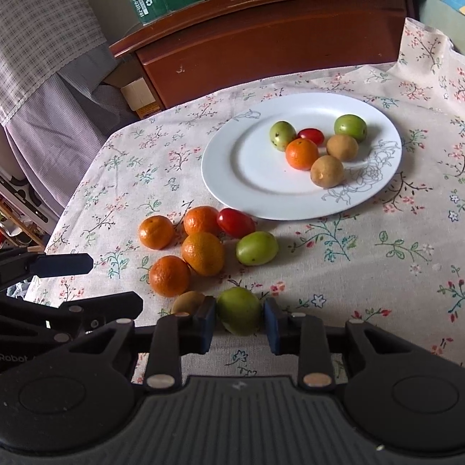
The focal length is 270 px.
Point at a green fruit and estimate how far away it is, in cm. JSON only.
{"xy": [239, 310], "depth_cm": 13.7}
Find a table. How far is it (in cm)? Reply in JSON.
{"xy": [403, 272], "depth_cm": 15.5}
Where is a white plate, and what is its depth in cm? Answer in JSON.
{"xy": [235, 179], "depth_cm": 25.1}
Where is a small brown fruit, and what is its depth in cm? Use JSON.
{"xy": [187, 302], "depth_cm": 16.4}
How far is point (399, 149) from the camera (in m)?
0.200
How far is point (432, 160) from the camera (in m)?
0.197
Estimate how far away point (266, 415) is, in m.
0.046
